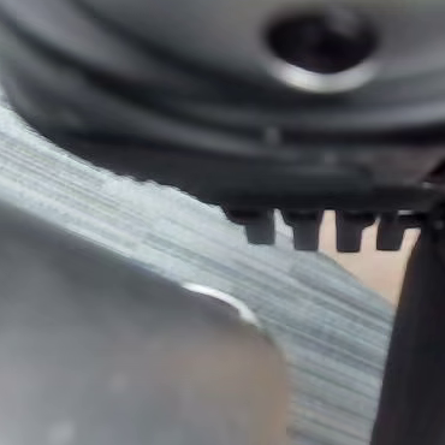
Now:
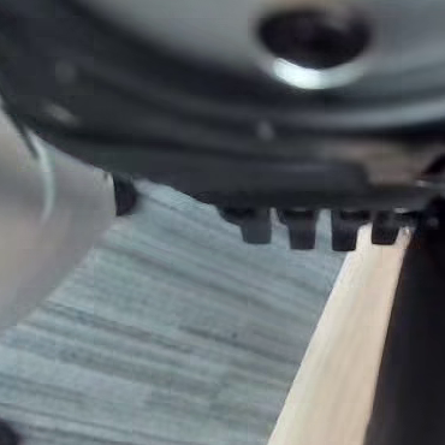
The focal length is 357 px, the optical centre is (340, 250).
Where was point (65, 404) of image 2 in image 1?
out of view
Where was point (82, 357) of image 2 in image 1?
out of view
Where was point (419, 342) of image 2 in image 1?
on the gripper
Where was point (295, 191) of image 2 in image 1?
on the gripper
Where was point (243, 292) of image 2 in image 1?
out of view
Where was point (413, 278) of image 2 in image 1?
on the gripper
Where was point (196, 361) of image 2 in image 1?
out of view
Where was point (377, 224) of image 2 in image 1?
on the gripper
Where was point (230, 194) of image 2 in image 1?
on the gripper
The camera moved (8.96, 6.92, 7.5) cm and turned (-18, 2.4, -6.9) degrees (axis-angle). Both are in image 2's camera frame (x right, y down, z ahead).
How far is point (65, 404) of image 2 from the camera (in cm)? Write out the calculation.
In image 1: out of view, so can't triangulate
Depth ≈ 52.7 cm
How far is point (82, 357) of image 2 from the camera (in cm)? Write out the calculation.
In image 1: out of view, so can't triangulate
Depth ≈ 52.7 cm
